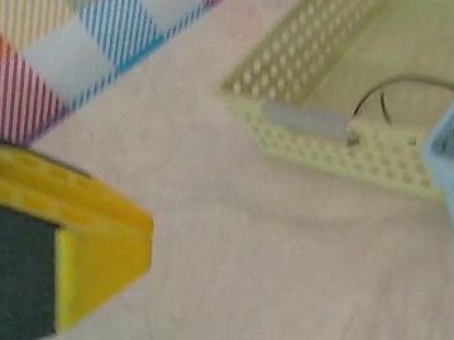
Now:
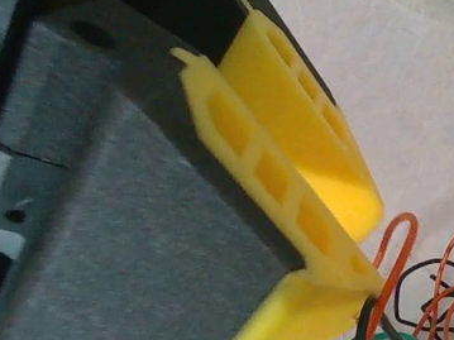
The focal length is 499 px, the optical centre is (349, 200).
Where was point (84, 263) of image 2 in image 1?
moved
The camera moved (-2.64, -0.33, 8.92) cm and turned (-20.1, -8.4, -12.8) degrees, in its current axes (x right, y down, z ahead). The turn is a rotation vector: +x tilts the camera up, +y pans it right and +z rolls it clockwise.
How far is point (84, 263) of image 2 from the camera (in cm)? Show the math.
Match in image 1: it moved, so can't triangulate
Estimated depth ≈ 7.2 cm
